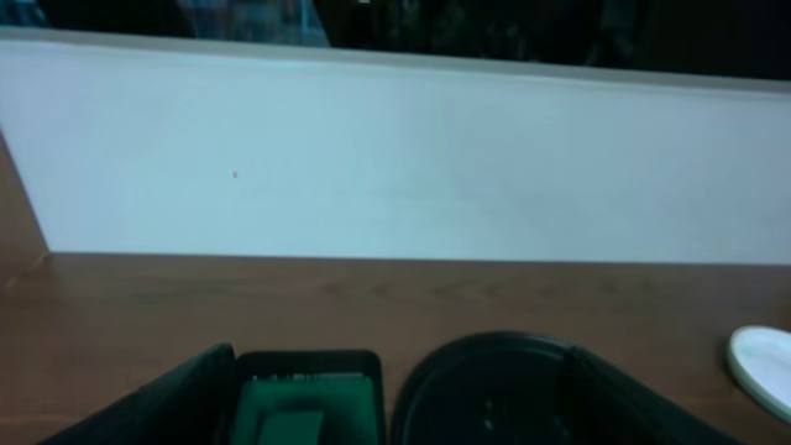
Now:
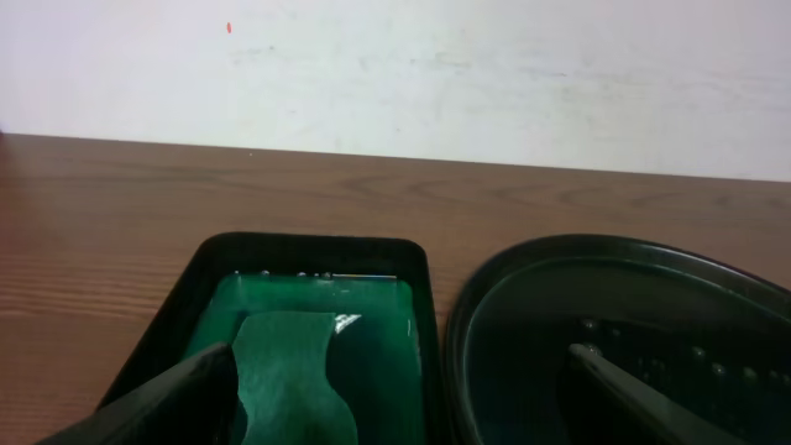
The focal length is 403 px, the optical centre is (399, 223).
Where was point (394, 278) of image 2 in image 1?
[361, 375]
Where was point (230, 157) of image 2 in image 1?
[233, 266]
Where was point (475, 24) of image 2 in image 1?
[416, 167]
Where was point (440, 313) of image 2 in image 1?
[390, 402]
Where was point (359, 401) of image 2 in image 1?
out of view
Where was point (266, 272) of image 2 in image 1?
[275, 376]
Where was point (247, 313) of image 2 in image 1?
[265, 411]
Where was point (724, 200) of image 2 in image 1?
[605, 284]
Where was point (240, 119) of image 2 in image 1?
[240, 235]
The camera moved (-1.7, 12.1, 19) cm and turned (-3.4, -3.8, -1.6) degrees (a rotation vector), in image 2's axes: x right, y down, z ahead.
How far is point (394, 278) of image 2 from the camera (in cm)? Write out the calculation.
In image 1: (361, 375)
Lens distortion: small
Corrected for the turn = (361, 375) rotated by (3.4, 3.8, 1.6) degrees = (385, 347)
Parallax in y = 347 − 278 = 69 px
Pixels from centre = 347 − 223 = 124 px
Depth = (focal length × move down − pixels from centre × move ahead) ÷ parallax = (403 × 12.1 − 124 × 19) ÷ 69 = (4876.3 − 2356) ÷ 69 = 2520.3 ÷ 69 = 36.5 cm
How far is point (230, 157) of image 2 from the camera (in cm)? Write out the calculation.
In image 1: (233, 266)
Lens distortion: small
Corrected for the turn = (233, 266) rotated by (3.4, 3.8, 1.6) degrees = (263, 237)
Parallax in y = 237 − 157 = 80 px
Pixels from centre = 237 − 223 = 14 px
Depth = (focal length × move down − pixels from centre × move ahead) ÷ parallax = (403 × 12.1 − 14 × 19) ÷ 80 = (4876.3 − 266) ÷ 80 = 4610.3 ÷ 80 = 57.6 cm
